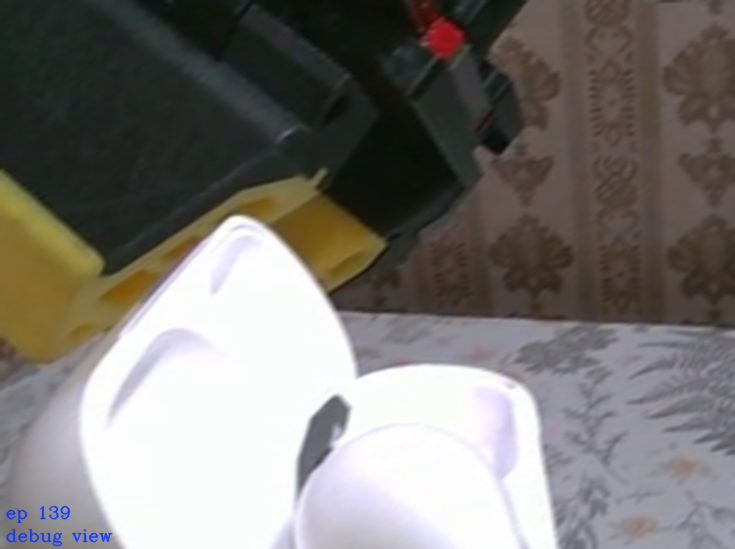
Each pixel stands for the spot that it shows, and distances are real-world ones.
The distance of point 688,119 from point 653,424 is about 23 centimetres.
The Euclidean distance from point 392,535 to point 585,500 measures 49 centimetres.
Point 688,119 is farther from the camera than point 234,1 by 53 centimetres.
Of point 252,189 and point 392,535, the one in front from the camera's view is point 392,535.
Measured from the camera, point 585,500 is 53 centimetres away.
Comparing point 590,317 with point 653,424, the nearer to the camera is point 653,424.
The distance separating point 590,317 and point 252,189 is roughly 67 centimetres.
